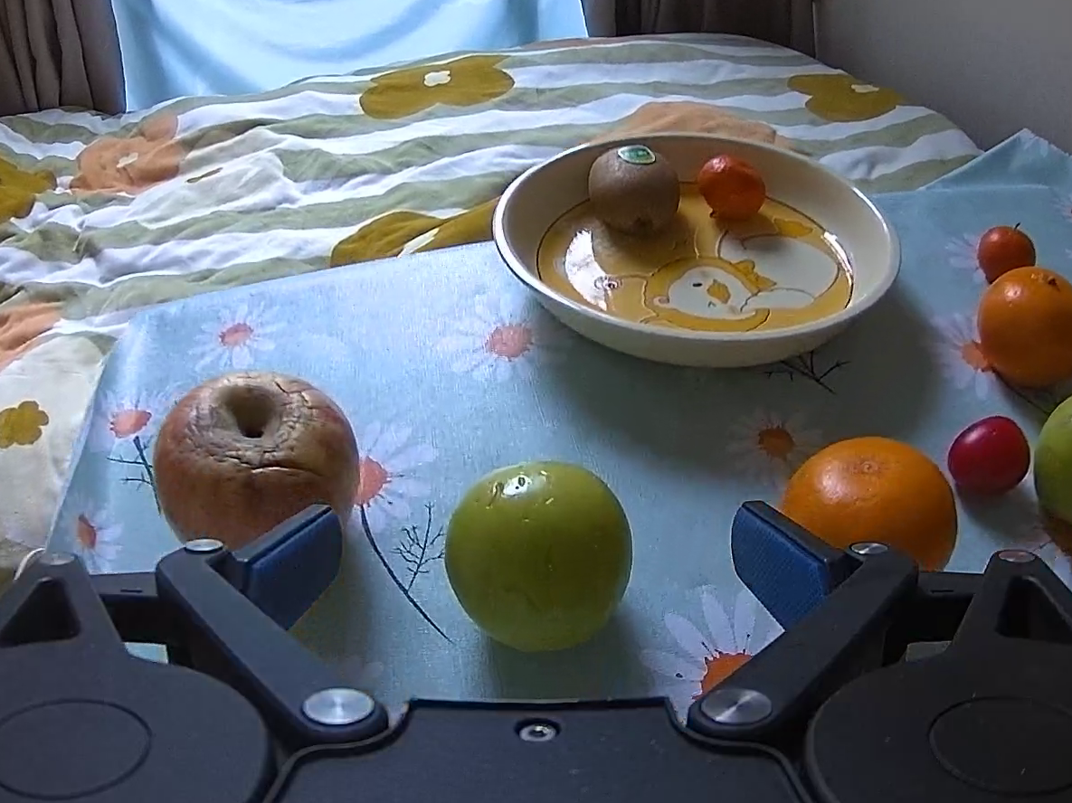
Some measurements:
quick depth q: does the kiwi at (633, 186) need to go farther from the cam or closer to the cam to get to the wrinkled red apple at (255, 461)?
Closer
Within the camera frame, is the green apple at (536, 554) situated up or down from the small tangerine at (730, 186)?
Down
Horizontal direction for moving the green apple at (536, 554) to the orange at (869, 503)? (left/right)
Right
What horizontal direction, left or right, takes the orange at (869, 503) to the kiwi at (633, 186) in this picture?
Left
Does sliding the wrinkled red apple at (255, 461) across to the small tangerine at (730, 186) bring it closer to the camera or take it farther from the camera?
Farther
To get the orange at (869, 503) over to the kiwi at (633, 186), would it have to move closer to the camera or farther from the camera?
Farther
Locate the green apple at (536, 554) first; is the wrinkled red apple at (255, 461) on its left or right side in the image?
Left
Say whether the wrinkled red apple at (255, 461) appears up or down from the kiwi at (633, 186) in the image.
Down
